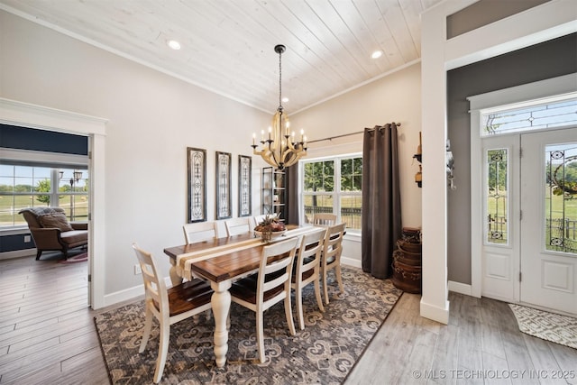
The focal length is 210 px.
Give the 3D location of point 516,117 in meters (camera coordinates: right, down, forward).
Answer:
(2.64, -0.87, 2.41)

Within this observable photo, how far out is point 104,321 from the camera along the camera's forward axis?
2178mm

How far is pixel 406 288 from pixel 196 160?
3529mm

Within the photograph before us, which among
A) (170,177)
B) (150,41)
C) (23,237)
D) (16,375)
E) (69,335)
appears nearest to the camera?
(16,375)

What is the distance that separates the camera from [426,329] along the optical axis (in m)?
1.99

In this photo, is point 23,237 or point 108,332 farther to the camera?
point 23,237

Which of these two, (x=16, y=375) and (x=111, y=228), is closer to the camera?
(x=16, y=375)

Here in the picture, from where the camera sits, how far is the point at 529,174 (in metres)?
2.33

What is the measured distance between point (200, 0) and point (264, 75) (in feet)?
4.39

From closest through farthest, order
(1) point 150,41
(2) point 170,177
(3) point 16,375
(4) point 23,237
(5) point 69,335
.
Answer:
1. (3) point 16,375
2. (5) point 69,335
3. (1) point 150,41
4. (2) point 170,177
5. (4) point 23,237

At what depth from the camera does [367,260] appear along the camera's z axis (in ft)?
11.1

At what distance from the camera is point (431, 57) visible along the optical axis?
6.98 ft

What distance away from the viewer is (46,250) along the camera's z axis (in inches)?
158

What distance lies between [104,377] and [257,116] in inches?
158

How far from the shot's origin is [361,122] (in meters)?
3.54

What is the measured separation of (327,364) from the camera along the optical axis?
1603 millimetres

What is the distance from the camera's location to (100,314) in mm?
2311

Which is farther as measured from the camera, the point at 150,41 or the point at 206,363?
the point at 150,41

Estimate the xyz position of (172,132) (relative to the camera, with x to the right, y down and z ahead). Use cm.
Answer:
(-169, -87, 302)

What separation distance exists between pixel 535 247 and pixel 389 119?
2306 mm

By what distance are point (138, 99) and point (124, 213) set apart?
149 centimetres

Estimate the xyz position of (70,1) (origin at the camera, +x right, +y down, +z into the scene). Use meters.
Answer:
(-1.97, -1.73, 1.88)

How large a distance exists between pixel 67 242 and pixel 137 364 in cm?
411
